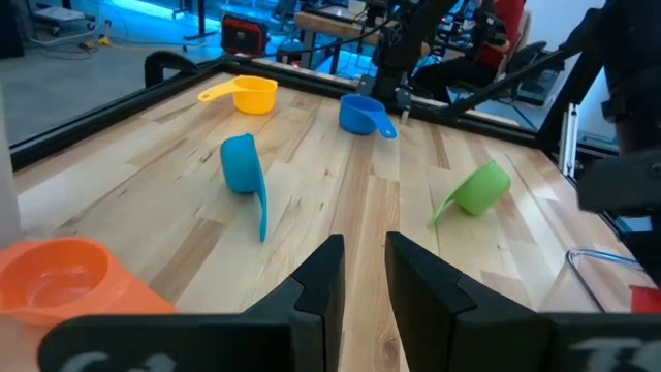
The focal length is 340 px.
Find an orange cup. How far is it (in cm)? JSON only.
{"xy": [65, 280], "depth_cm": 24.0}
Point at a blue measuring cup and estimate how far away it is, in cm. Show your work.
Pixel: (364, 117)
Endpoints: (340, 112), (388, 118)
Size in pixels = √((388 - 340)² + (118 - 112)²) = 48 px
Actual size ≈ 8.7 cm
Depth = focal length × actual size / size in pixels = 340 × 8.7 / 48 = 61.6 cm
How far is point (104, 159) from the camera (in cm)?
38.7
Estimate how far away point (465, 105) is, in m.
0.724
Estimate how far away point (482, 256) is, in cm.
37.6
